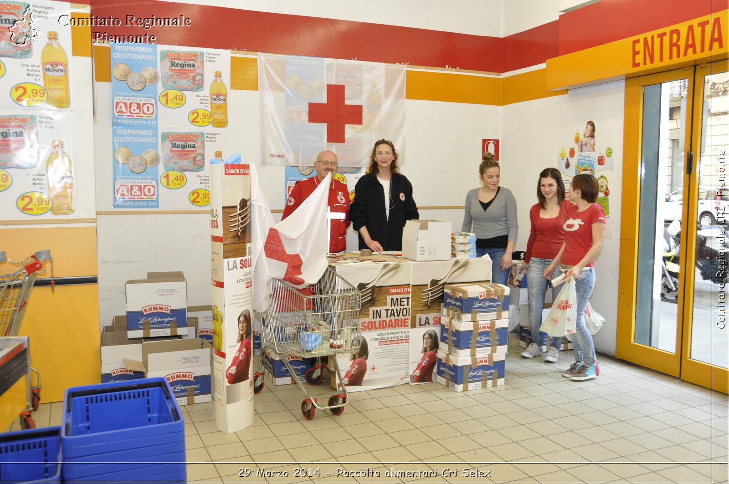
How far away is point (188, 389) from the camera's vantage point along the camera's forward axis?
352 centimetres

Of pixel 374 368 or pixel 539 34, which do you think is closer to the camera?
pixel 374 368

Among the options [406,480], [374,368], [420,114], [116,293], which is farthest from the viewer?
[420,114]

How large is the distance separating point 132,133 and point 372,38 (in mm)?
2256

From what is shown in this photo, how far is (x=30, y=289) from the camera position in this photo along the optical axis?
2918 mm

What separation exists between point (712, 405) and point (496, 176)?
6.90 ft

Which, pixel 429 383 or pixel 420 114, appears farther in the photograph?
pixel 420 114

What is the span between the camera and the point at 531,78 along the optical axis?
5367 millimetres

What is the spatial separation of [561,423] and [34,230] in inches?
130

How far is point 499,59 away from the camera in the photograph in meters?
5.75

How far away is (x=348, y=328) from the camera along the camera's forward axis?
336cm

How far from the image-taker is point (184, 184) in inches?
180

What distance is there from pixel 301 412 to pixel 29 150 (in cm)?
226

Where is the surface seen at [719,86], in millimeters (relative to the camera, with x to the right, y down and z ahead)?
(2321, -1015, 3707)

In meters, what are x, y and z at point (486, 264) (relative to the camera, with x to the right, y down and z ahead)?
(0.87, 0.16, 4.06)

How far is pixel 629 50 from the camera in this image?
13.5 ft

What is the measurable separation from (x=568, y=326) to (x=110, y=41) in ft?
12.9

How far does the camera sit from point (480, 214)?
4570 mm

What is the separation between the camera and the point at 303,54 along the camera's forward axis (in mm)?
4910

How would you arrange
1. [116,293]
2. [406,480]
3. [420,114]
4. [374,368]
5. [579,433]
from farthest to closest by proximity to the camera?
[420,114]
[116,293]
[374,368]
[579,433]
[406,480]

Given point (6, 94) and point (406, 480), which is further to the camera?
point (6, 94)

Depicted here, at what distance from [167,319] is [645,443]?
2957mm

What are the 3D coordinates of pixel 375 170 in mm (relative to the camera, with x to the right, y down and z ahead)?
(83, -554, 4391)
